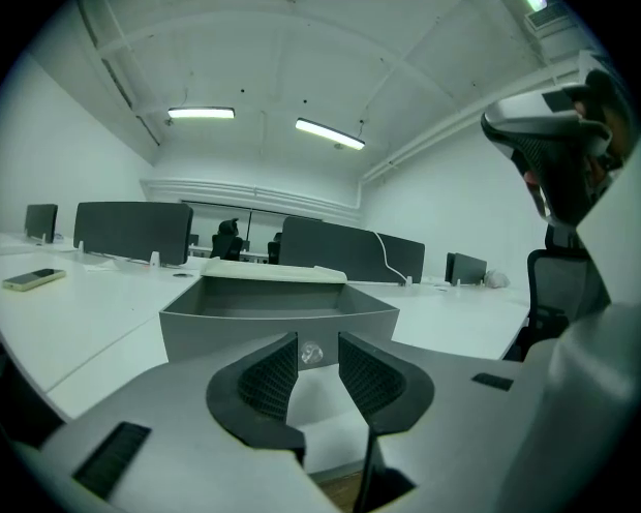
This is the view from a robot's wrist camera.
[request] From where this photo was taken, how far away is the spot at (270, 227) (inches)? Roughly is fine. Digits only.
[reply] 135
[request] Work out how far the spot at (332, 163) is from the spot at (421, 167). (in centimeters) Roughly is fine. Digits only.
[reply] 200
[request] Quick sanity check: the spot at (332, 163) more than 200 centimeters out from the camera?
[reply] yep
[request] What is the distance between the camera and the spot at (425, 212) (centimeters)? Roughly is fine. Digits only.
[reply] 210
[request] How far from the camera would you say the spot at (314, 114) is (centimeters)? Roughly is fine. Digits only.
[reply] 211
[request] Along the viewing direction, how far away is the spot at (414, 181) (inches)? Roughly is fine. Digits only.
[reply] 91
